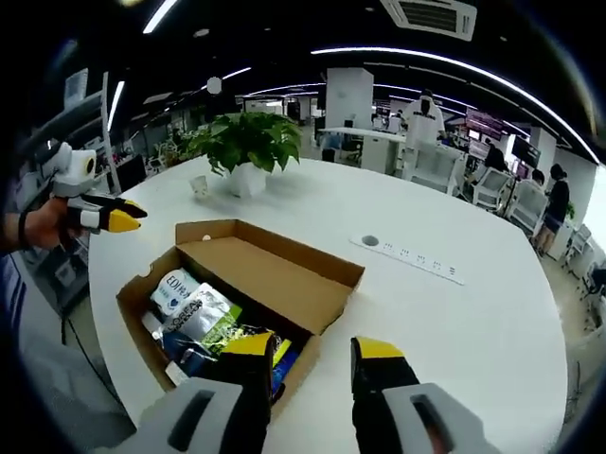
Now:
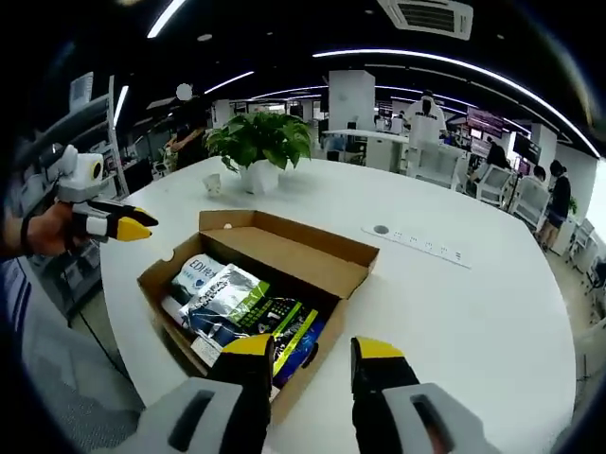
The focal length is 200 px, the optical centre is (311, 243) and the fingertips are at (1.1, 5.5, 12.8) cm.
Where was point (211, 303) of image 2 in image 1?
[184, 326]
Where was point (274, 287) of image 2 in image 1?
[245, 313]
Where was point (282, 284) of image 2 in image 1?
[253, 311]
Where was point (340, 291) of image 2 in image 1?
[314, 324]
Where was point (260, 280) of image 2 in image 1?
[233, 304]
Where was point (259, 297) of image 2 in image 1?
[231, 323]
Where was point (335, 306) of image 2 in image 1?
[308, 339]
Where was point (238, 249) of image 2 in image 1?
[211, 269]
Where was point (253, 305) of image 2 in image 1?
[224, 331]
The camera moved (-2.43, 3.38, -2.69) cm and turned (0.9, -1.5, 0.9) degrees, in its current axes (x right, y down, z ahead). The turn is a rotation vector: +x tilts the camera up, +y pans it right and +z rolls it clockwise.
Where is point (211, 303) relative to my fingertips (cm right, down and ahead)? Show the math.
Match in image 1: (184, 326)
Lens distortion: too large to triangulate
Depth ≈ 23.3 cm
Right of the camera ≈ -13.2 cm
Down from the camera ≈ 7.9 cm
Offset = (right, down, depth) − fingertips = (-13.2, 7.9, 23.3) − (1.1, 5.5, 12.8) = (-14.3, 2.4, 10.5) cm
Is that point where the fingertips would close? no
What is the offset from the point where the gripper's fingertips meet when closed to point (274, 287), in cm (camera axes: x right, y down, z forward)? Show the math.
Match in image 1: (245, 313)
Lens distortion: too large to triangulate
Depth ≈ 26.5 cm
Right of the camera ≈ -5.1 cm
Down from the camera ≈ 5.9 cm
Offset = (right, down, depth) − fingertips = (-5.1, 5.9, 26.5) − (1.1, 5.5, 12.8) = (-6.2, 0.4, 13.7) cm
Is that point where the fingertips would close? no
